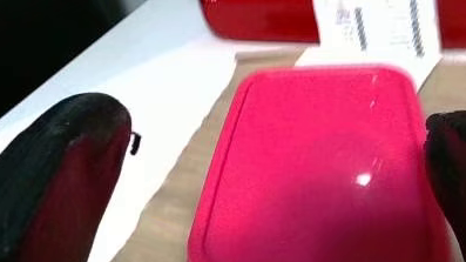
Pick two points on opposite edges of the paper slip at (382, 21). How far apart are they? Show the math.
Physical span ≈ 7.5 cm
Edge pixels: (314, 7), (439, 33)
Span in the image = sqrt((439 - 314)^2 + (33 - 7)^2) = 128 px
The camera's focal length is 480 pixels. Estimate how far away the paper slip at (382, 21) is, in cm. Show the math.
Distance = focal length * physical span / span in the image = 480 * 7.5 / 128 = 28.1 cm
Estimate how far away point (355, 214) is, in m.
0.115
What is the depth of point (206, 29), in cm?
37.2
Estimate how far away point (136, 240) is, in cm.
20.5
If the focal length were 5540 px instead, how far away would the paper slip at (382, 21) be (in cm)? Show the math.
Distance = focal length * physical span / span in the image = 5540 * 7.5 / 128 = 324.6 cm
